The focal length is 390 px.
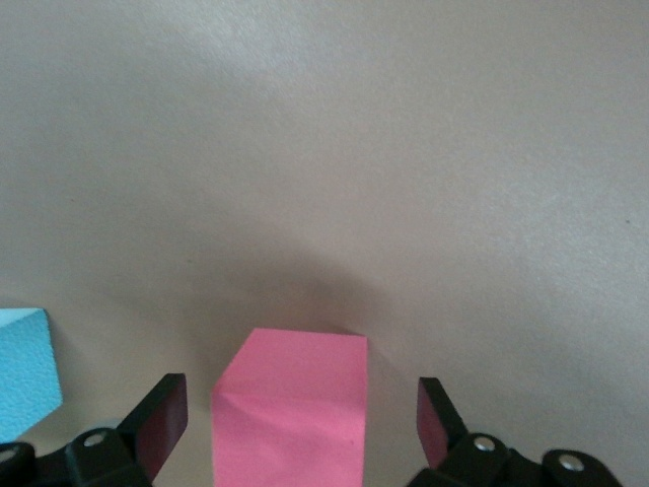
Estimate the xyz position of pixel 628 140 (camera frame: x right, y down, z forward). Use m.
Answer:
(0.132, -0.047, 0.171)

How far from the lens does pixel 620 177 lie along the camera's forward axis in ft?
0.571

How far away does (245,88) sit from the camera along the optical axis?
7.13 inches

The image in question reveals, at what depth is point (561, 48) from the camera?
6.52 inches

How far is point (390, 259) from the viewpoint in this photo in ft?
0.628

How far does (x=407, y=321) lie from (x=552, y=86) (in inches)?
4.89

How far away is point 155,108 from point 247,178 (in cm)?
5.5

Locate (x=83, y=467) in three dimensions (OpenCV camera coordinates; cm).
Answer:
(-5.8, 5.2, 9.2)

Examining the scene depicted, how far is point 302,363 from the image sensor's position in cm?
17.1

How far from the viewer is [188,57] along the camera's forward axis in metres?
0.181

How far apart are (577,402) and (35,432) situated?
0.995 feet

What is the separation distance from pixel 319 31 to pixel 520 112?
0.096 meters

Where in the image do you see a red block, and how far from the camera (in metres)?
(294, 405), 0.145 metres

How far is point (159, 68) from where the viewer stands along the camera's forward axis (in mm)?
183

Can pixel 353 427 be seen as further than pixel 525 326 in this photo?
No

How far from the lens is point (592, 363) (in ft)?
0.631

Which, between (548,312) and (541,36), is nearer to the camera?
(541,36)

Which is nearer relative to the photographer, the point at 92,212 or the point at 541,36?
the point at 541,36
